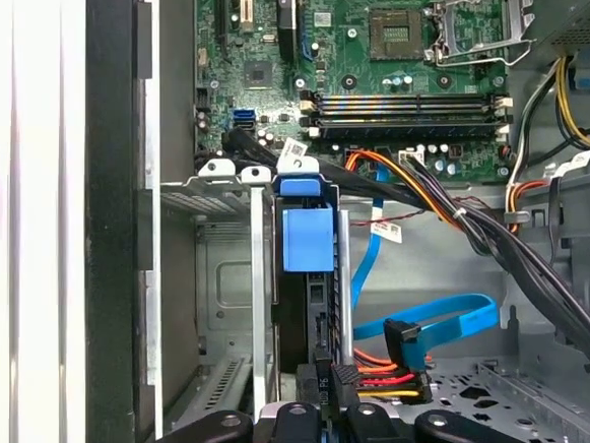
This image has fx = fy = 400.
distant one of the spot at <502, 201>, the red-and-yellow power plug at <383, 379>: The spot at <502, 201>.
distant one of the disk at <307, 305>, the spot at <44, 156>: The spot at <44, 156>.
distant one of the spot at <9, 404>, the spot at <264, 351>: The spot at <9, 404>.
